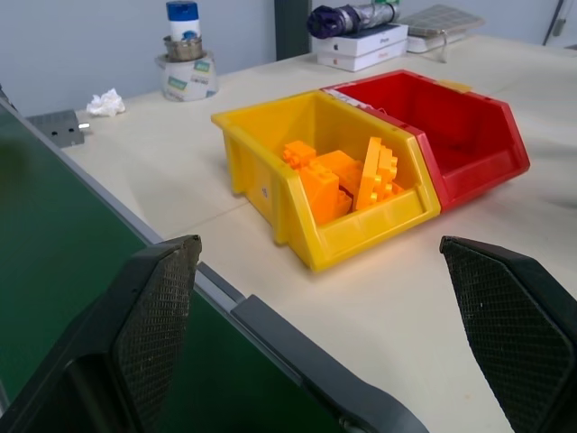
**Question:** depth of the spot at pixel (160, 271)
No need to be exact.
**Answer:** 8 centimeters

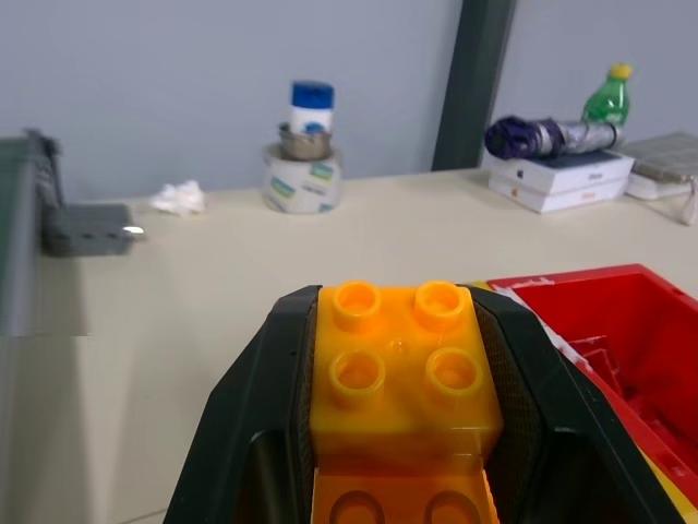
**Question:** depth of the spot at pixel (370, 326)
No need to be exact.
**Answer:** 8 centimeters

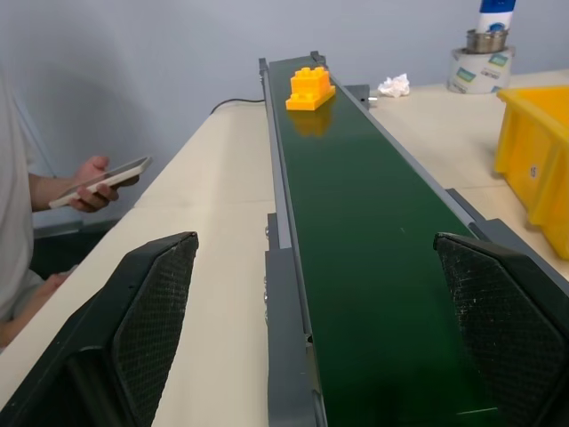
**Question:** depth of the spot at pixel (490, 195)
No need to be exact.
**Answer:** 31 centimeters

